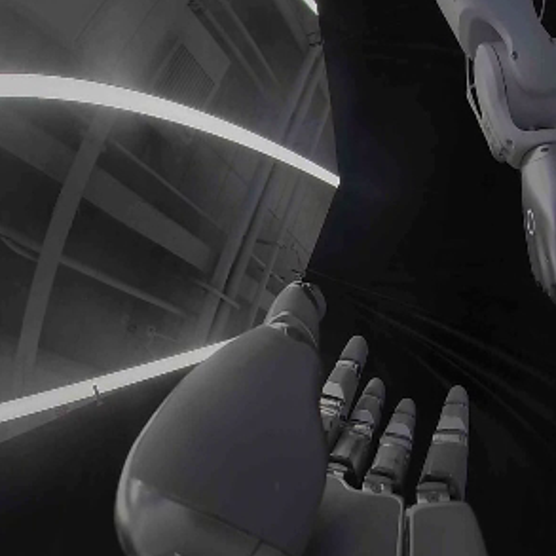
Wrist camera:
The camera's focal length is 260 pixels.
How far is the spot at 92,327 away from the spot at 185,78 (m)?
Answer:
They're about 2.187 m apart.
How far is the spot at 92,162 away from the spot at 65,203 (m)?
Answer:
They're about 0.354 m apart.
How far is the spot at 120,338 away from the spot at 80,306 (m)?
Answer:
They're about 0.487 m apart.
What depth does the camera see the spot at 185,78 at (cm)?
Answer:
The depth is 226.4 cm.
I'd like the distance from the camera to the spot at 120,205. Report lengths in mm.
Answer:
Around 1995 mm.
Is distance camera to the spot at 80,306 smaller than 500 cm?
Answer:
yes
